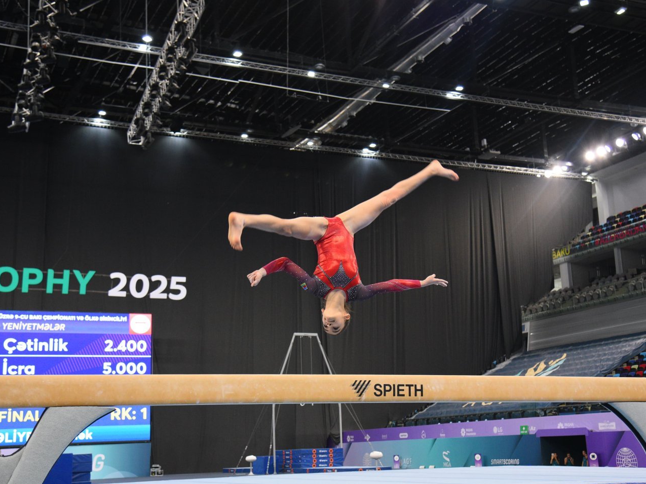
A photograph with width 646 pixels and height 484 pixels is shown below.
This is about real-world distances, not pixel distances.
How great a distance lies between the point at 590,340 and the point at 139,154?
11.0m

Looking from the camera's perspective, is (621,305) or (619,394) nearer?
(619,394)

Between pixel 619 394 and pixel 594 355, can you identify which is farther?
pixel 594 355

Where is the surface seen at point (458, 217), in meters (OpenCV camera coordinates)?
(3.37, -0.60, 17.90)

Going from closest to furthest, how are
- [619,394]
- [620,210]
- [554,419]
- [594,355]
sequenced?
[619,394] → [554,419] → [594,355] → [620,210]

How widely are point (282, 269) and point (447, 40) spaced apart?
814cm

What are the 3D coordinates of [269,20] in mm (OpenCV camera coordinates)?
(-917, -3780, 12319)

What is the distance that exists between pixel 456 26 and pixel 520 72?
2.82 meters

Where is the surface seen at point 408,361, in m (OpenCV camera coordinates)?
(1.98, 2.77, 16.63)

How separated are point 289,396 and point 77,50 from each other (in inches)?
471

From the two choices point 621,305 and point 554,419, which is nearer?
point 554,419

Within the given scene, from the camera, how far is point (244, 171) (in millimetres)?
16411

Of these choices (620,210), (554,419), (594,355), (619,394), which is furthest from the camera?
(620,210)

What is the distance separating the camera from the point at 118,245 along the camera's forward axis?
14936 mm

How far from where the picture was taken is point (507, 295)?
17813 millimetres

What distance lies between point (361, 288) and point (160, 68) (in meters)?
6.81

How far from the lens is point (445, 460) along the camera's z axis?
39.5 feet

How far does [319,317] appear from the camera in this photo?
16.3 metres

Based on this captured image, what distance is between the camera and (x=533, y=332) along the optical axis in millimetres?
17793

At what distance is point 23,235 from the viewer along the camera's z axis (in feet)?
46.7

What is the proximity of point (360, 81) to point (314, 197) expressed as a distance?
4.11 m

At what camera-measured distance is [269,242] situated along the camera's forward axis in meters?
16.1

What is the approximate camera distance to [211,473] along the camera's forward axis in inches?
549
